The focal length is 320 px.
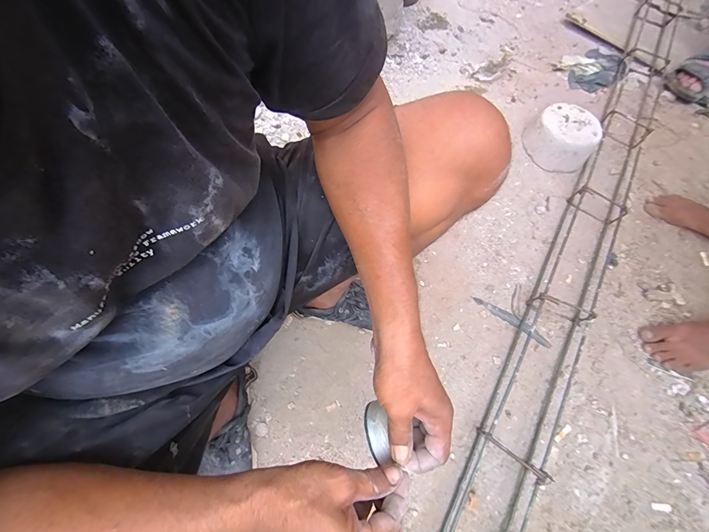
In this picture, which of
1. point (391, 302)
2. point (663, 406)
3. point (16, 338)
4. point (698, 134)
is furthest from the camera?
point (698, 134)

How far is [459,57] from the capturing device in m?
1.094

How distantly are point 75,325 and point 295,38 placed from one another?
9.10 inches

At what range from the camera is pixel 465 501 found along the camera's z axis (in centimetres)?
57.0

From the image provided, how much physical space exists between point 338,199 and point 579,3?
61.44 inches

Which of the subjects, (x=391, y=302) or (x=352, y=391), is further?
(x=352, y=391)

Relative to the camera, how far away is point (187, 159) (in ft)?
0.611

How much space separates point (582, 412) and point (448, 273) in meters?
0.380

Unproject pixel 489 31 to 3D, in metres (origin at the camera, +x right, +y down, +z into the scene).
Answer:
(0.491, -0.853, 1.173)

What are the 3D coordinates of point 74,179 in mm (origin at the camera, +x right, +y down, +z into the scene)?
(-135, -42, 152)

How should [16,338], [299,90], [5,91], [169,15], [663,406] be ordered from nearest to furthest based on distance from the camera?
[5,91] < [169,15] < [16,338] < [299,90] < [663,406]

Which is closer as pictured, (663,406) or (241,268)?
(241,268)

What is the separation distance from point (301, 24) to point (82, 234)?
0.587 ft

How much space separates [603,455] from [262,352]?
696mm

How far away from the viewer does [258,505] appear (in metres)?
0.267

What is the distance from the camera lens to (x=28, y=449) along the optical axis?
0.285 metres

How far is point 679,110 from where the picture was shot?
1.015m

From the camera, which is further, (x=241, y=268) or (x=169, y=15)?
(x=241, y=268)

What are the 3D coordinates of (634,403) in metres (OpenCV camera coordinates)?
(0.568, 0.279, 0.661)

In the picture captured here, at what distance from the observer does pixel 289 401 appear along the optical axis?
2.140 ft

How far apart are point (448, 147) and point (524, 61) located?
103.9 centimetres

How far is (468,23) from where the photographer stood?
3.890ft

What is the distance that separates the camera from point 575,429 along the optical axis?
0.637m
